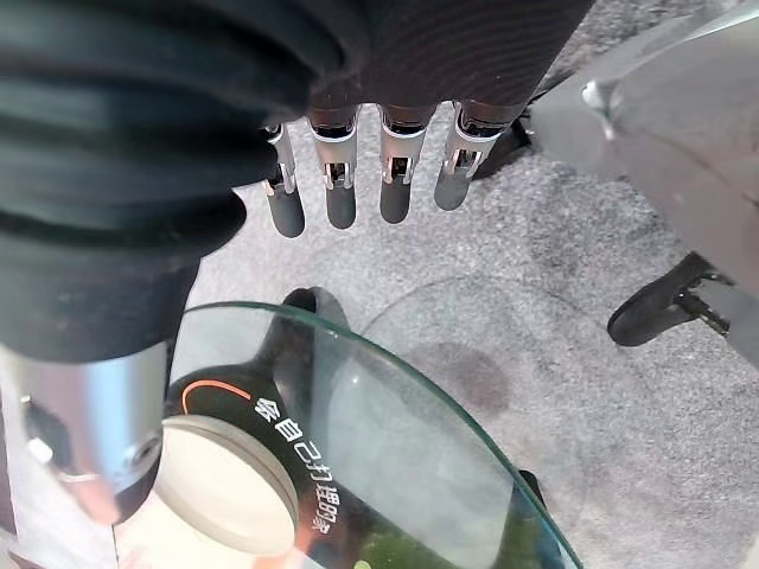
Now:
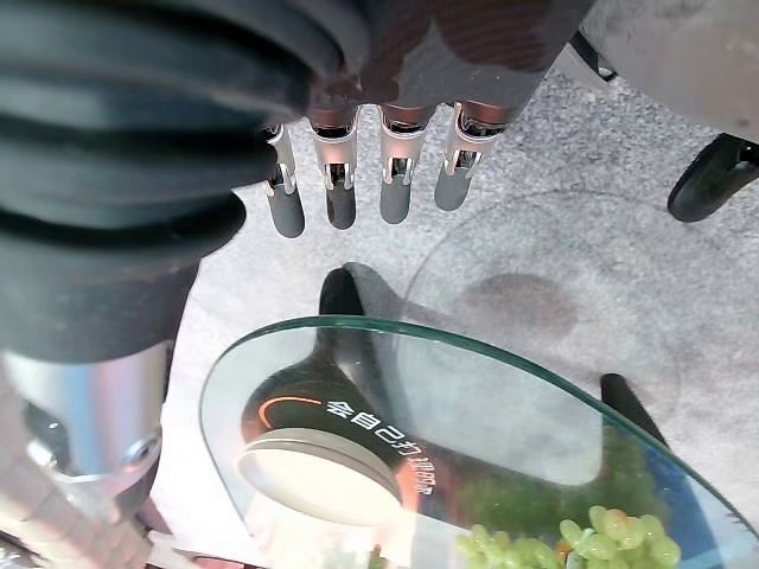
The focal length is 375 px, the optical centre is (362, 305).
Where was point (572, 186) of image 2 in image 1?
[532, 281]
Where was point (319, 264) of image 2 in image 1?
[288, 279]
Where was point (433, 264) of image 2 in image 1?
[394, 313]
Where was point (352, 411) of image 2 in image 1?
[278, 416]
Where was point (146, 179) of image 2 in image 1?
on the gripper
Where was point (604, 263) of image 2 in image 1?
[542, 360]
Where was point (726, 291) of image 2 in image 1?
[640, 418]
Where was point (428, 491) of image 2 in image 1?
[325, 529]
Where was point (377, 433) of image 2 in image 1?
[296, 447]
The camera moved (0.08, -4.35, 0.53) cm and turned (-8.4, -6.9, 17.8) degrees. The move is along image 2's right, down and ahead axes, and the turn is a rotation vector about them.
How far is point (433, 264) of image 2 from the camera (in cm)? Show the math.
Match in image 1: (394, 313)
Lens distortion: small
With the camera's turn undone = (394, 313) rotated by (8.4, 6.9, -17.8) degrees = (432, 241)
Parallax in y = 241 - 264 = -23 px
Pixels from centre = 241 - 305 = -64 px
Depth = (focal length * move down - pixels from centre * move ahead) / parallax = (375 * (-4.35) - (-64) * 0.53) / (-23) = (-1631.25 - (-33.92)) / (-23) = -1597.33 / (-23) = 69.4 cm
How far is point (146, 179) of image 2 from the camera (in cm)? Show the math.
Match in image 1: it moves with the camera, so can't triangulate
Estimated depth ≈ 4.6 cm
